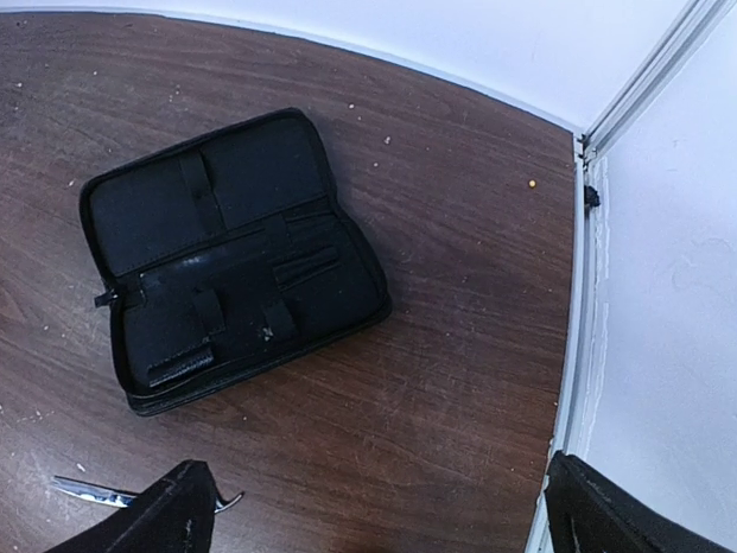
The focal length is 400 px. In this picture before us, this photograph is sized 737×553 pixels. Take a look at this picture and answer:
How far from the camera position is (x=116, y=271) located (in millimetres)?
289

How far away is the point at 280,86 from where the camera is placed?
40.5cm

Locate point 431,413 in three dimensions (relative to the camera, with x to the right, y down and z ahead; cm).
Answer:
(4.9, 10.7, 30.0)

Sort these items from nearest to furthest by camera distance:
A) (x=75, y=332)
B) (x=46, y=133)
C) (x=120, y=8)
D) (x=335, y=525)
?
(x=335, y=525), (x=75, y=332), (x=46, y=133), (x=120, y=8)

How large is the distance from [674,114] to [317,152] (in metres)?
0.382

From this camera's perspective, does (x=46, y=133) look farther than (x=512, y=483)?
Yes

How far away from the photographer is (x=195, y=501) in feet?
0.279

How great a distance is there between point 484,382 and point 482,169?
0.217m

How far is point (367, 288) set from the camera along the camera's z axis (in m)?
0.311

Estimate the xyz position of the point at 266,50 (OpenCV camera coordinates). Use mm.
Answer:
(-125, -275, 427)

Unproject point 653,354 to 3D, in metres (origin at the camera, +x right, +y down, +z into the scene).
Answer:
(0.248, 0.068, 0.286)

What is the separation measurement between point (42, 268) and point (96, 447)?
0.575ft

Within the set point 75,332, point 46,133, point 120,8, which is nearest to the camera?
point 75,332

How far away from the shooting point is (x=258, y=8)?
1.423 ft

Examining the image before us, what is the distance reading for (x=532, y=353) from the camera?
13.01 inches

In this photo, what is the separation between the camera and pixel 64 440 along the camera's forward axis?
24.5cm

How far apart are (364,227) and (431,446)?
0.632ft

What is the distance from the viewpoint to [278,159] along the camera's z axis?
33.0 centimetres

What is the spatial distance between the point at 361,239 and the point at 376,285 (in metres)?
0.044

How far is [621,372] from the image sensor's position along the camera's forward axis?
1.046 feet

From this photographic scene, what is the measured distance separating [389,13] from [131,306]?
41.8cm

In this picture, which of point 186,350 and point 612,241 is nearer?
point 186,350
